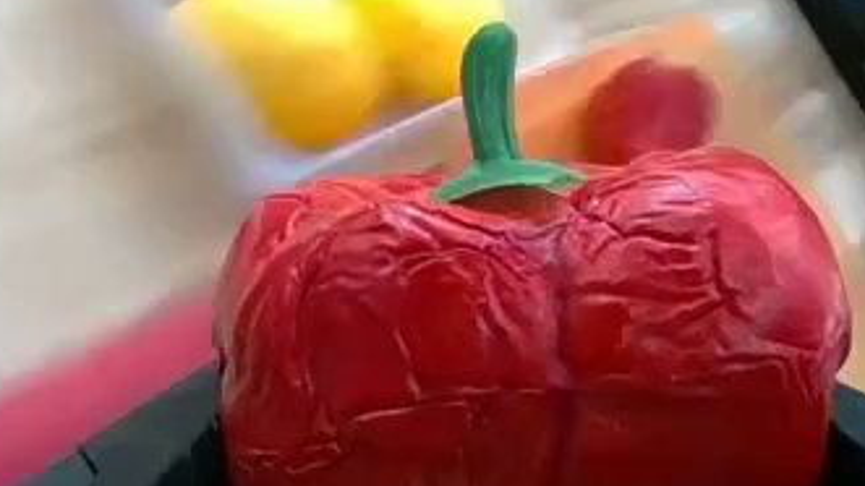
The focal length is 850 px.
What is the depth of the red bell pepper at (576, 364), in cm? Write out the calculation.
Actual span ≈ 5.8 cm
Edge pixels: (220, 364), (842, 364)
Span in pixels = 842 - 220 = 622 px
Distance = focal length · actual span / span in pixels = 850 · 5.8 / 622 = 7.9 cm
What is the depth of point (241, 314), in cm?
8.0
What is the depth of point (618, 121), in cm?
45.3
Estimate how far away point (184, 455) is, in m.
0.074
